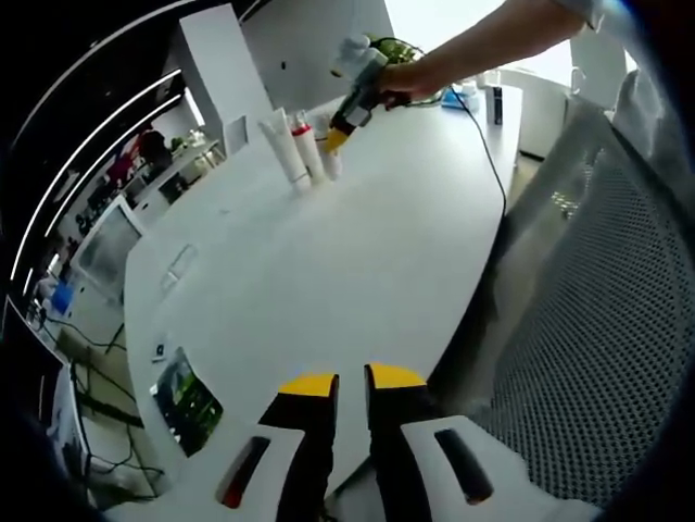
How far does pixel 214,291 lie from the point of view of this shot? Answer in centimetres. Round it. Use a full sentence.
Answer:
From where the picture was taken, pixel 214,291 is about 34 cm away.
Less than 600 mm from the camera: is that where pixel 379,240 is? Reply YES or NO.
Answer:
YES
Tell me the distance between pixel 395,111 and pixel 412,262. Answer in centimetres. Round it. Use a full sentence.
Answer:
The Euclidean distance from pixel 395,111 to pixel 412,262 measures 76 cm.
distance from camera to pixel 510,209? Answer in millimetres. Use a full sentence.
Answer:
The z-distance from the camera to pixel 510,209 is 284 mm.
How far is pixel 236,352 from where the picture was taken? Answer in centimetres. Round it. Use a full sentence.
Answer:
Relative to the camera, pixel 236,352 sits at a depth of 26 cm.
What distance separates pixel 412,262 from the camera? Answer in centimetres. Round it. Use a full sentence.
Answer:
The z-distance from the camera to pixel 412,262 is 29 cm.
